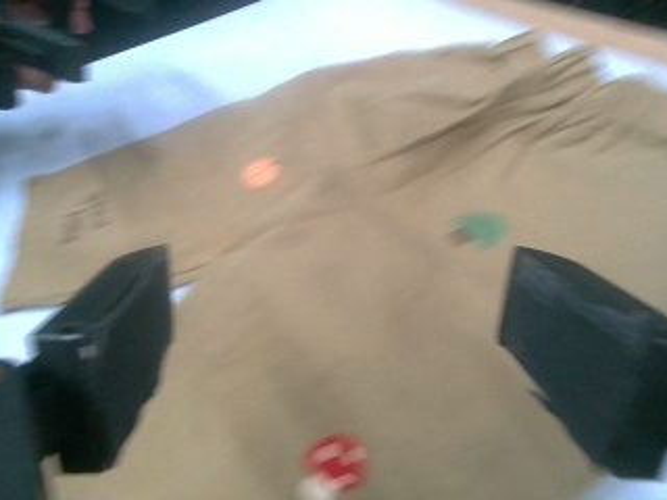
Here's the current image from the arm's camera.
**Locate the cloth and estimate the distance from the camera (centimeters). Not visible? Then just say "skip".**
<390, 303>, 23.6 cm

